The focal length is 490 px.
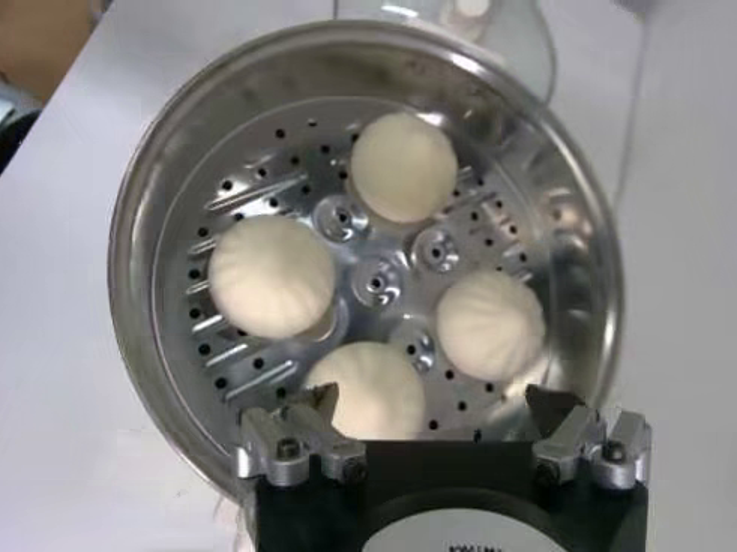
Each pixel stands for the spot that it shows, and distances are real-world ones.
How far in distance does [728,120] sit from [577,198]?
540mm

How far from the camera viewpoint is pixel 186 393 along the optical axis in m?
0.298

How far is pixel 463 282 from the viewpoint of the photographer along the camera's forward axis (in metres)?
0.336

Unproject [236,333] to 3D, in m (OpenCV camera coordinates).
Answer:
(-0.082, 0.036, 0.316)

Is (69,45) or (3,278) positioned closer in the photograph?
(3,278)

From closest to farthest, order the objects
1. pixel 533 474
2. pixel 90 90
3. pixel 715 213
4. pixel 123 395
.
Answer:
pixel 533 474, pixel 123 395, pixel 90 90, pixel 715 213

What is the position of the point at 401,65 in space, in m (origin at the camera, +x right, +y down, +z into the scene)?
(0.023, -0.145, 0.336)

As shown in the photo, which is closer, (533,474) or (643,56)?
(533,474)

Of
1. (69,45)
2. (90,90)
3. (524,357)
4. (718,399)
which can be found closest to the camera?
(524,357)

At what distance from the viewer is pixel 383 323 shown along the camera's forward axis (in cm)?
33.9

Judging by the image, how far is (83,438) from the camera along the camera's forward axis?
1.359ft

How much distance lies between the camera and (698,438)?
52.7 cm

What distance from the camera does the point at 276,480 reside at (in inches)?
5.63

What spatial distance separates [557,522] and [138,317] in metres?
0.220

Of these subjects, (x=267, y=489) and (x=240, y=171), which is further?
(x=240, y=171)

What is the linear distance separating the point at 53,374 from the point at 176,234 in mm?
201

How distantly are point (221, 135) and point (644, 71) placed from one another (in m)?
0.603

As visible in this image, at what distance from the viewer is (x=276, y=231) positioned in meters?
0.294

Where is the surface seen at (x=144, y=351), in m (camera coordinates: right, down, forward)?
(-0.110, 0.037, 0.252)

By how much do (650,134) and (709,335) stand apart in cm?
26.8

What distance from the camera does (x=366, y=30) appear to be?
0.995 ft

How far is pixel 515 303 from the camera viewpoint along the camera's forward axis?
1.031ft

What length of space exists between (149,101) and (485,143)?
33.2 cm
